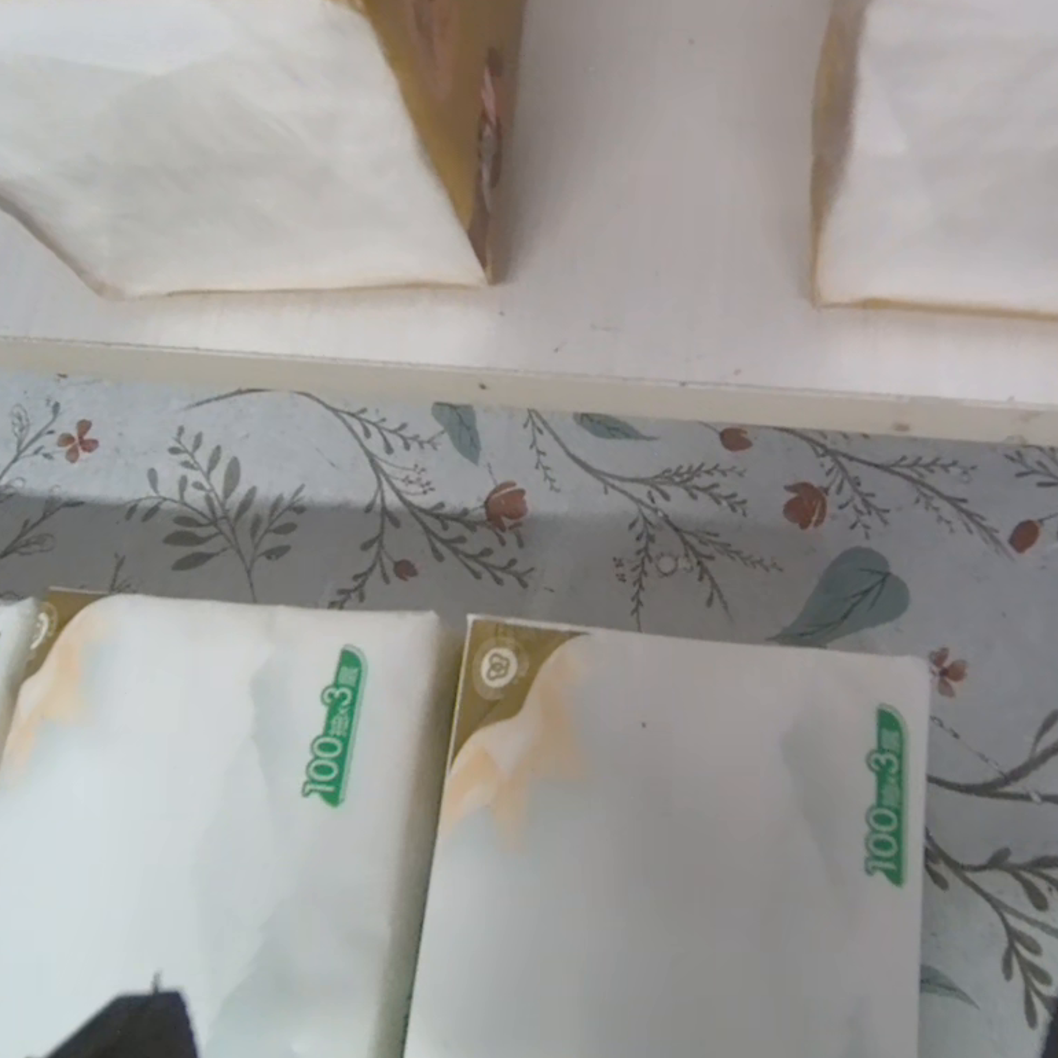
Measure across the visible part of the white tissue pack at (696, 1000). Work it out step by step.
Physical size ≈ 8.4 cm
Endpoints: (416, 994), (917, 1006)
Size in the image = sqrt((917 - 416)^2 + (1006 - 994)^2) = 501 px
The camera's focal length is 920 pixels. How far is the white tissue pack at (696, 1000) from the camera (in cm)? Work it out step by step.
Distance = focal length * physical size / size in the image = 920 * 8.4 / 501 = 15.4 cm
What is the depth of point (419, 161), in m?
0.153
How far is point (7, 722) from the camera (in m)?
0.189
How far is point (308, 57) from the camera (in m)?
0.133
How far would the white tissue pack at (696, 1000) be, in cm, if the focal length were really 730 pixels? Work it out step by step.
Distance = focal length * physical size / size in the image = 730 * 8.4 / 501 = 12.2 cm
